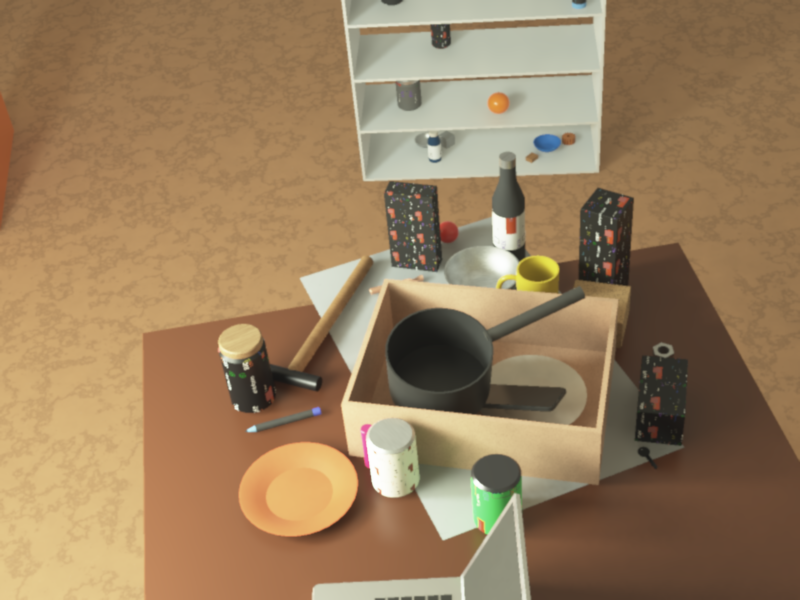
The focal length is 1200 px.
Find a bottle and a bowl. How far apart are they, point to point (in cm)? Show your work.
Bottle: at (509, 209), depth: about 216.9 cm
Bowl: at (481, 267), depth: about 224.5 cm
Offset in the image plane: about 11.3 cm
Depth offset = 224.5 - 216.9 = 7.6 cm
Distance = sqrt(offset in the image plane^2 + depth offset^2) = sqrt(11.3^2 + 7.6^2) = 13.6 cm
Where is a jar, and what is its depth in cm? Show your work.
Location: (246, 368)
Edge pixels: (236, 325), (258, 411)
Size in the image = sqrt((258 - 236)^2 + (411 - 325)^2) = 89 px
Physical size: about 15.4 cm
Distance from the camera = focal length * physical size / size in the image = 1200 * 15.4 / 89 = 207.6 cm
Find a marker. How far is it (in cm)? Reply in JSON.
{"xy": [285, 420], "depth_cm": 199.4}
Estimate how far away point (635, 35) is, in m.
4.652
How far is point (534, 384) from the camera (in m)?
2.016
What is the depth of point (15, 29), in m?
5.084
